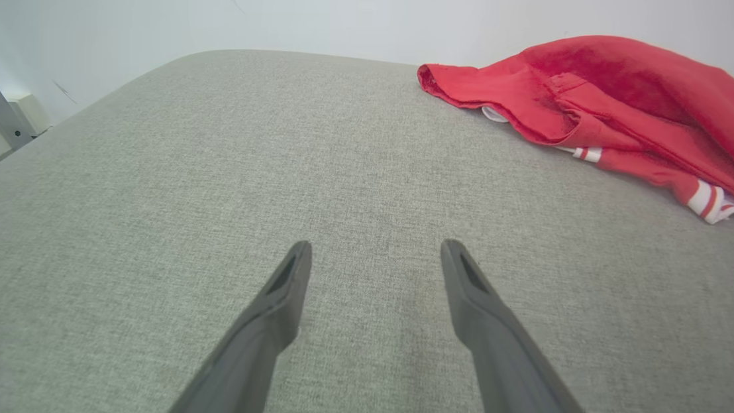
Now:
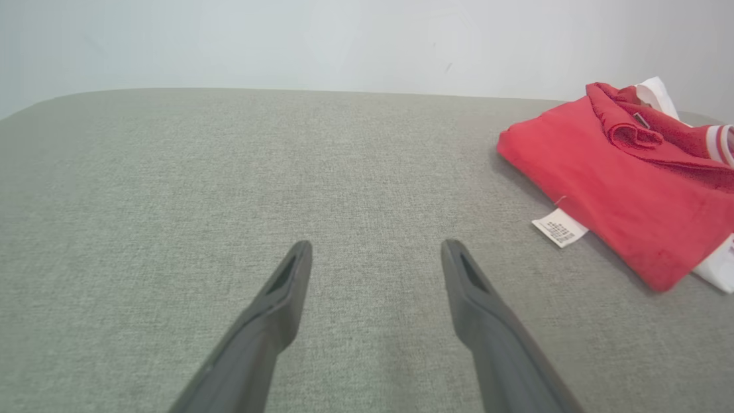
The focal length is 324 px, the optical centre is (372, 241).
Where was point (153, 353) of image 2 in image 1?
[320, 291]
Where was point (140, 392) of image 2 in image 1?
[310, 324]
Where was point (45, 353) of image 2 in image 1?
[226, 273]
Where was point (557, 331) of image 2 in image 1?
[725, 354]
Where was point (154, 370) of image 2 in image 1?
[322, 306]
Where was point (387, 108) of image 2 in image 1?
hidden
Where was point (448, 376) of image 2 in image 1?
[606, 374]
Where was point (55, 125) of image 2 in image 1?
[214, 74]
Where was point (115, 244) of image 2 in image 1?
[282, 188]
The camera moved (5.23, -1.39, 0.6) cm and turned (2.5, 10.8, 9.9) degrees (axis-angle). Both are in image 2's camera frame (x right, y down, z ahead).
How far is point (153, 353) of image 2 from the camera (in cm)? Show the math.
In image 1: (320, 291)
Lens distortion: small
Without the rotation = (320, 291) rotated by (-2.5, -10.8, -9.9) degrees = (266, 322)
Shift in x = 266 - 153 = 113 px
Pixels from centre = 266 - 372 = -106 px
Depth = (focal length * move right - pixels from centre * move ahead) / shift = (324 * 5.23 - (-106) * 0.6) / 113 = (1694.52 - (-63.6)) / 113 = 1758.12 / 113 = 15.6 cm
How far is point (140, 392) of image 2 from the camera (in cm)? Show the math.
In image 1: (310, 324)
Lens distortion: small
Without the rotation = (310, 324) rotated by (-2.5, -10.8, -9.9) degrees = (260, 360)
Shift in x = 260 - 140 = 120 px
Pixels from centre = 260 - 372 = -112 px
Depth = (focal length * move right - pixels from centre * move ahead) / shift = (324 * 5.23 - (-112) * 0.6) / 120 = (1694.52 - (-67.2)) / 120 = 1761.72 / 120 = 14.7 cm
